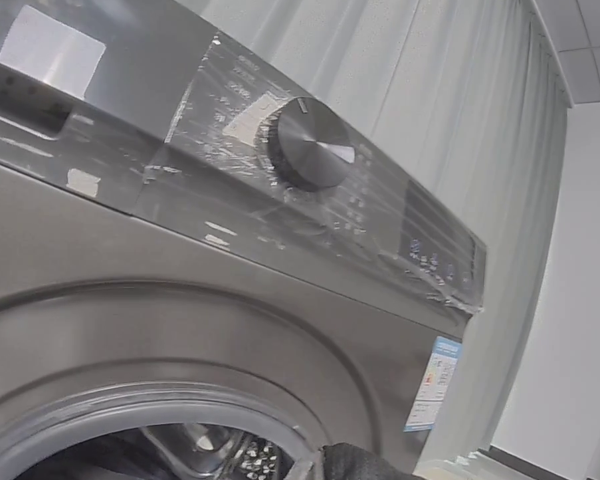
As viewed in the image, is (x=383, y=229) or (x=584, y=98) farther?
(x=584, y=98)

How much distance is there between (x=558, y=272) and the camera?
6.682ft

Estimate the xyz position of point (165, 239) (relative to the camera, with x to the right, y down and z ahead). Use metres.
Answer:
(-0.071, -0.001, 0.175)

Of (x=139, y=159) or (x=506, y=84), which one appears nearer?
(x=139, y=159)

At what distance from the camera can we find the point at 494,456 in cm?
187.1

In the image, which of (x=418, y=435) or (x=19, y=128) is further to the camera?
(x=418, y=435)

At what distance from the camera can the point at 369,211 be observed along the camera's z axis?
0.253m

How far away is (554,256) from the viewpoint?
6.855 ft

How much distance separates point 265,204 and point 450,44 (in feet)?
4.620

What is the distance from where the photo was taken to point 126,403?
6.67 inches

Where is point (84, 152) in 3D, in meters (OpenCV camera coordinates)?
(-0.102, -0.043, 0.148)

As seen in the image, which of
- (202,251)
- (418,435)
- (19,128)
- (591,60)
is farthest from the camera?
(591,60)

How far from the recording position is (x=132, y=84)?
0.509 feet

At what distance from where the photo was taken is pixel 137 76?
0.515 ft

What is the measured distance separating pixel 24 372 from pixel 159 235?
0.103m

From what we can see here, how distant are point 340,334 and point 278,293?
0.226 ft

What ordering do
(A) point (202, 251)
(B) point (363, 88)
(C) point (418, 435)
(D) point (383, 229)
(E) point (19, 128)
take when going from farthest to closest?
(B) point (363, 88) > (C) point (418, 435) > (D) point (383, 229) > (A) point (202, 251) > (E) point (19, 128)

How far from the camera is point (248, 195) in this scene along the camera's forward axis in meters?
0.195

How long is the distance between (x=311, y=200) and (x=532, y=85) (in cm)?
230.9

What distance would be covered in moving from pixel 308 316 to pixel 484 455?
8.414 feet

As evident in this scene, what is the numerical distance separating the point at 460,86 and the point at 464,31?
27.7 cm

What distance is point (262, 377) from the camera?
0.742ft

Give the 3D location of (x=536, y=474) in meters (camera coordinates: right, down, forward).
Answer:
(1.559, 1.528, 1.644)
